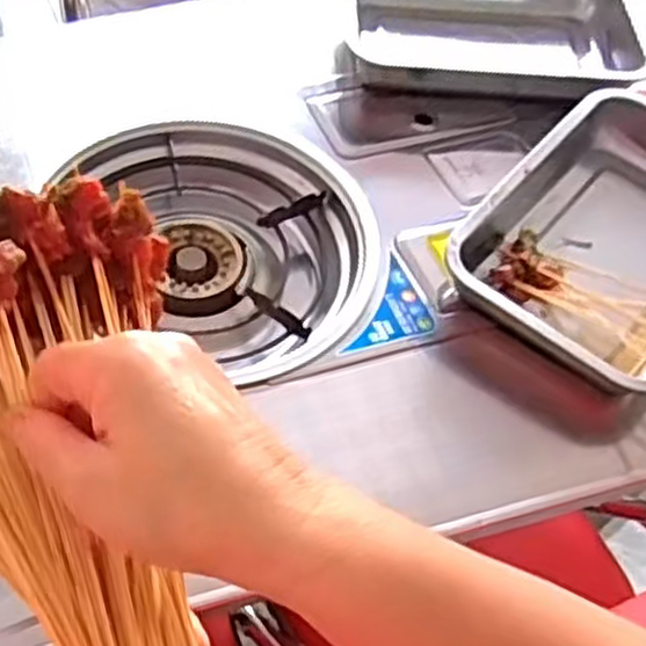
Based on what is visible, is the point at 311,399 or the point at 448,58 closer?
the point at 311,399

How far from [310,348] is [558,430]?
23.6cm

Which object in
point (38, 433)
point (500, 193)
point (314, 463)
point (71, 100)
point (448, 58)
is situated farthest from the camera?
point (448, 58)

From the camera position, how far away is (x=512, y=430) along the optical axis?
0.811 metres

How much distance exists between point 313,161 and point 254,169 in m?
0.062

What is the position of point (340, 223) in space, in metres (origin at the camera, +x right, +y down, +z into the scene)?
(0.011, -0.095, 0.888)

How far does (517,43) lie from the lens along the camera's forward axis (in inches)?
42.53

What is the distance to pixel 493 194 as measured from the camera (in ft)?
2.721

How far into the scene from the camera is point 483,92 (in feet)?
3.282

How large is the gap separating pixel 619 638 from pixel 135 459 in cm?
16.5

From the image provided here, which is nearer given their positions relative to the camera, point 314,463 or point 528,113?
point 314,463

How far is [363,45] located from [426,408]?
463mm

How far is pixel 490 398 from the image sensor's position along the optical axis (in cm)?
81.7

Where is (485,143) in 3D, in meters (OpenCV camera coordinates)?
(0.158, -0.180, 0.972)

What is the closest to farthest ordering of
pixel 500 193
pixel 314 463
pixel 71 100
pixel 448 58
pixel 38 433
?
pixel 38 433 → pixel 314 463 → pixel 500 193 → pixel 71 100 → pixel 448 58

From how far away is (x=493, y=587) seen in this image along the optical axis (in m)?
0.284

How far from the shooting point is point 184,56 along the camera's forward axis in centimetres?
99.1

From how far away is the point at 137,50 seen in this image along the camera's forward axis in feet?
3.242

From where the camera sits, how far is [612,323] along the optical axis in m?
0.804

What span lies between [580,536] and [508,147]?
43.6cm

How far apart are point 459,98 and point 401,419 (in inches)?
16.31

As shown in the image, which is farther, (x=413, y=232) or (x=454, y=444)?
(x=413, y=232)

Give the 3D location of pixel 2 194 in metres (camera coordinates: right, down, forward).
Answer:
(-0.126, -0.051, 0.329)
